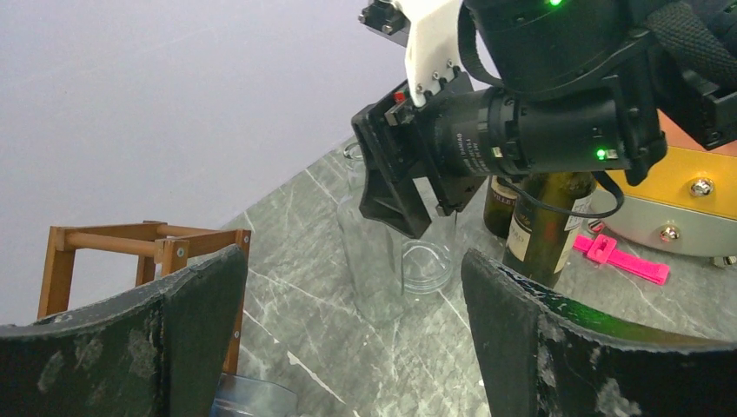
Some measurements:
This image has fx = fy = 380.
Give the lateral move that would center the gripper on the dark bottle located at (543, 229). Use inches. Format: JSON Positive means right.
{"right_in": 7.9}
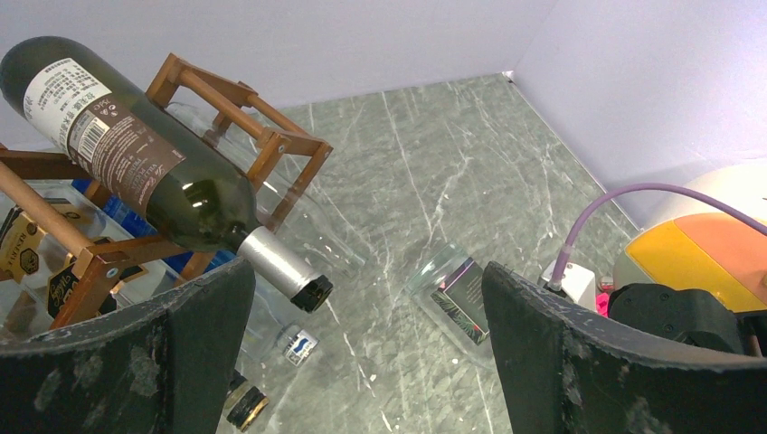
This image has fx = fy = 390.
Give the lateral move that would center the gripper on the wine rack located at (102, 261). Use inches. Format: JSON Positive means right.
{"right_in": -6.5}
